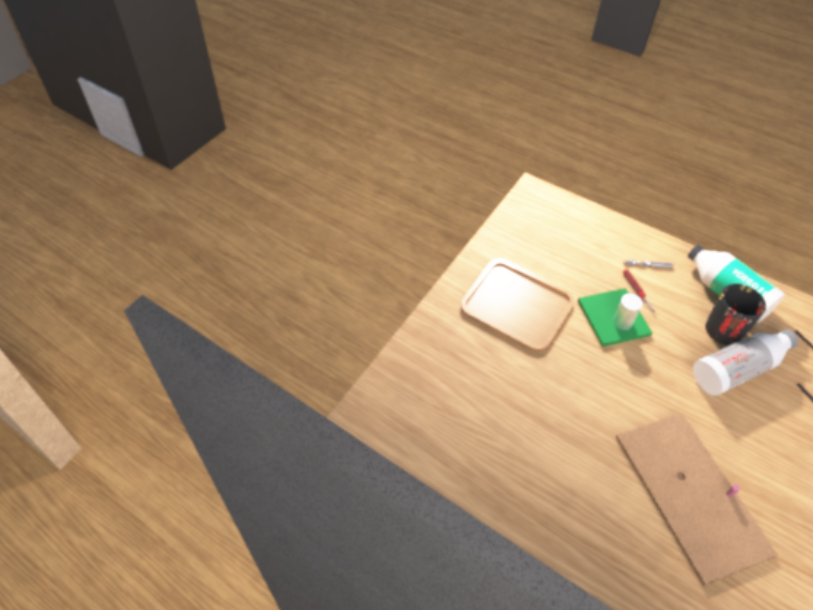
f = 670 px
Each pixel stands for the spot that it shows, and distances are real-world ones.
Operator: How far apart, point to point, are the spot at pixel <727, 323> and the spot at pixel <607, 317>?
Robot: 181 mm
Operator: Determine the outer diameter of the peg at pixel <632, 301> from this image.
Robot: 32 mm
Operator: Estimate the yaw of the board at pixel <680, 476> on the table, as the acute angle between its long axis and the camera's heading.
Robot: 21°
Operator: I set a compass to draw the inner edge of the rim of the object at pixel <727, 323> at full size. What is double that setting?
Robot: 62 mm
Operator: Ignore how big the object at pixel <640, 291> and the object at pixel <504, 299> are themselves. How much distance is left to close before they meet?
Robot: 112 mm
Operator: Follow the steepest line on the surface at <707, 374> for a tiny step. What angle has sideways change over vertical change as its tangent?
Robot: 1°
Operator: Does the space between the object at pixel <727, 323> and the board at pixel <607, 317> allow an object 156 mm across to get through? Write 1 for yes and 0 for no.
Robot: 0
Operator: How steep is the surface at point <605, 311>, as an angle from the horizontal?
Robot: 1°
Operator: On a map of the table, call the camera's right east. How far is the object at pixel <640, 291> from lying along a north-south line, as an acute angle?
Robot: 21°
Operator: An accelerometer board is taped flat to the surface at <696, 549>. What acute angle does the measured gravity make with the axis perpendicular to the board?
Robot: 1°
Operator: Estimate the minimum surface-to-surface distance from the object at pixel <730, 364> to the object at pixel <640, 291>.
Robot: 115 mm
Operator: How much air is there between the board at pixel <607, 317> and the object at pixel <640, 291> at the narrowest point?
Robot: 15 mm
